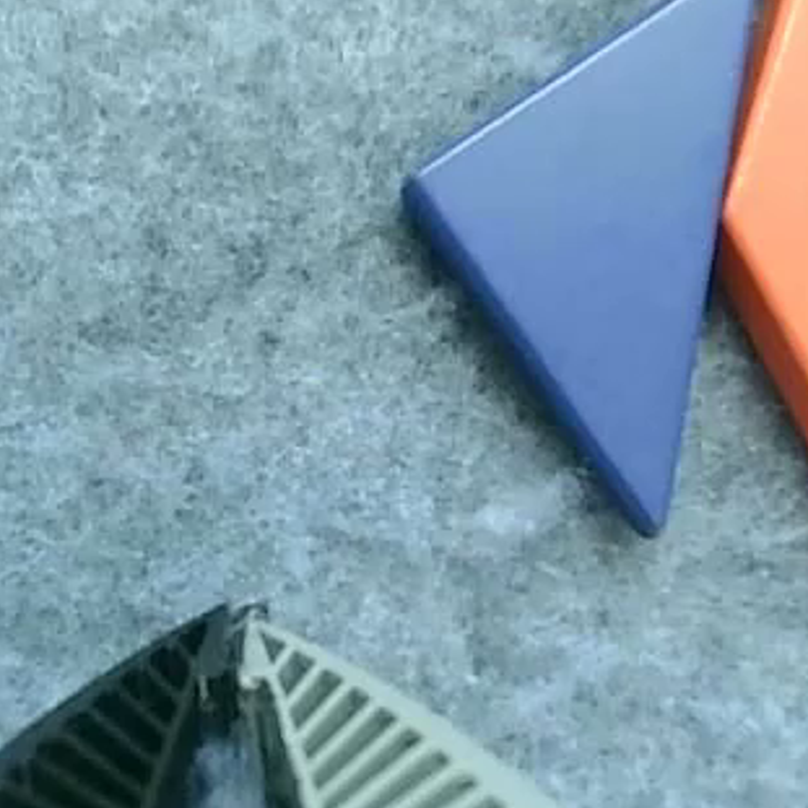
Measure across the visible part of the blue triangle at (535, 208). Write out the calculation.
Real span ≈ 3.4 cm
Endpoints: (403, 186), (715, 239)
Span in pixels = sqrt((715 - 403)^2 + (239 - 186)^2) = 316 px
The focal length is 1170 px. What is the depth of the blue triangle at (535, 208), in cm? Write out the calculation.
Distance from the camera = focal length * real span / span in pixels = 1170 * 3.4 / 316 = 12.6 cm
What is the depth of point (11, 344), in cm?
13.0
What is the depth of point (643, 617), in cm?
13.2
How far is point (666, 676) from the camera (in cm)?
13.2
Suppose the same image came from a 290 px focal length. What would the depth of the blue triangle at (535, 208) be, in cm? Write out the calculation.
Distance from the camera = focal length * real span / span in pixels = 290 * 3.4 / 316 = 3.1 cm
